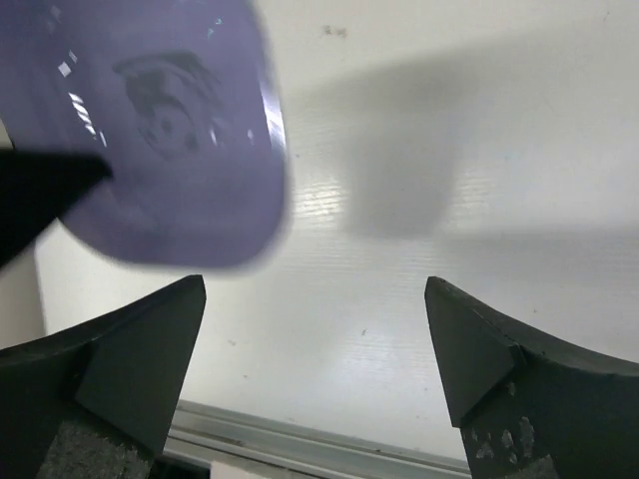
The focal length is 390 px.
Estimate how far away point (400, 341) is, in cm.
35.2
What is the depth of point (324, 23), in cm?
35.3
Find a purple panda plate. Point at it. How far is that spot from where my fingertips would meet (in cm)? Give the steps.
Where the fingertips would meet: at (312, 287), depth ≈ 14.9 cm
Purple panda plate: at (158, 85), depth ≈ 18.7 cm
Ahead = object depth - fingertip depth = 18.7 - 14.9 = 3.8 cm
Right of the fingertips ≈ -7.6 cm
Down from the fingertips ≈ -9.2 cm
Straight-line distance = √(ahead² + right² + down²) = √(3.8² + (-7.6)² + (-9.2)²) = 12.5 cm
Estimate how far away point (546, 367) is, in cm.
6.8
